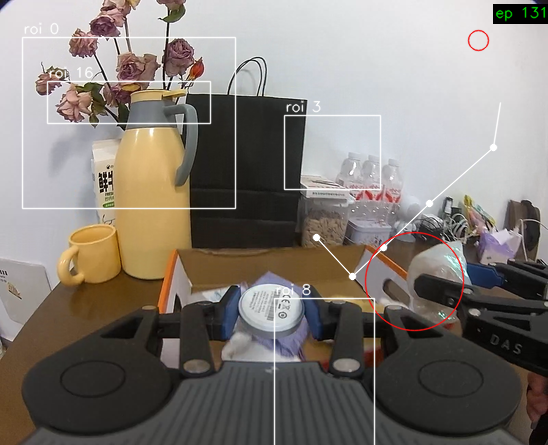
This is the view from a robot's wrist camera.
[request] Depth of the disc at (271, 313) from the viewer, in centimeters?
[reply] 12.2 centimeters
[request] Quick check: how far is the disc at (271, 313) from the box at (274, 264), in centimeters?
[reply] 28.3 centimeters
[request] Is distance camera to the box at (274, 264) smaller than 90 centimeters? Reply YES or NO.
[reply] YES
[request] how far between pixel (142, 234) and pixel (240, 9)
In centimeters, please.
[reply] 59.0 centimeters
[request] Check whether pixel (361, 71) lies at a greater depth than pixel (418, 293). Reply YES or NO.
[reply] YES
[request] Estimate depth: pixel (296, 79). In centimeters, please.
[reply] 55.8 centimeters
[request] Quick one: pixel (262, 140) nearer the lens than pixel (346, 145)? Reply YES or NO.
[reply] YES
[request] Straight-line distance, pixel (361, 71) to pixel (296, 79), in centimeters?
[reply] 18.9 centimeters
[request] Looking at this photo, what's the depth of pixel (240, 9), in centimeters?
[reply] 46.9 centimeters
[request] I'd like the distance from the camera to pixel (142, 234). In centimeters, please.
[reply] 37.1 centimeters
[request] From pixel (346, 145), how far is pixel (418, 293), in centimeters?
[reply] 54.4 centimeters
